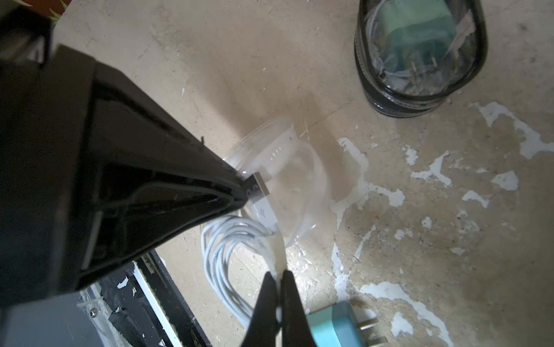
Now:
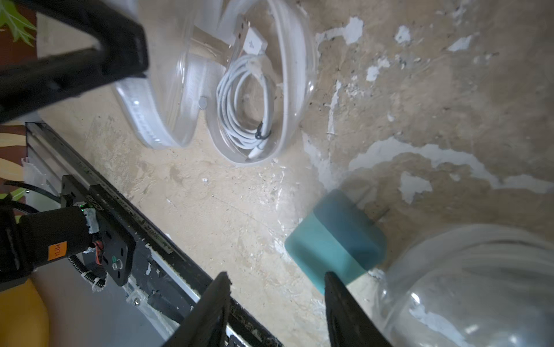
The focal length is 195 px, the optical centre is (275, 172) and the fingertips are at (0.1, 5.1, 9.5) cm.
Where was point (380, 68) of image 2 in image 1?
[405, 234]
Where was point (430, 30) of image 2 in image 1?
[443, 231]
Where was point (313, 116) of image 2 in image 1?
[347, 238]
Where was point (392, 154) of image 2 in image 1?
[394, 296]
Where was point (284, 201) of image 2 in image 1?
[299, 288]
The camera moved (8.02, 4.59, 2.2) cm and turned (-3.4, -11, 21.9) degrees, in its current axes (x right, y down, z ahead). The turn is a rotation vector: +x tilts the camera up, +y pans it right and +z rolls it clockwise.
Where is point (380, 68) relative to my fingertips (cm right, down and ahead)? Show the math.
Same point in image 1: (405, 234)
Lens distortion: small
Corrected for the turn = (405, 234) rotated by (3.4, 11, -21.9) degrees = (480, 162)
Shift in x = 480 − 380 = 100 px
Pixels from centre = 480 − 275 = 205 px
Depth = (focal length × move right − pixels from centre × move ahead) ÷ shift = (195 × 8.02 − 205 × 2.2) ÷ 100 = (1563.9 − 451) ÷ 100 = 1112.9 ÷ 100 = 11.1 cm
Right of the camera ≈ 6.0 cm
Down from the camera ≈ -5.6 cm
Offset = (right, down, depth) − fingertips = (6.0, -5.6, 11.1) − (0.1, 5.1, 9.5) = (5.9, -10.7, 1.6) cm
Between the fingers? no
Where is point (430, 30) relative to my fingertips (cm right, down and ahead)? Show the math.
Same point in image 1: (443, 231)
Lens distortion: small, but non-square pixels can throw off triangulation
Estimated depth ≈ 10.0 cm
Right of the camera ≈ 8.0 cm
Down from the camera ≈ -6.8 cm
Offset = (right, down, depth) − fingertips = (8.0, -6.8, 10.0) − (0.1, 5.1, 9.5) = (7.9, -11.9, 0.5) cm
Between the fingers? no
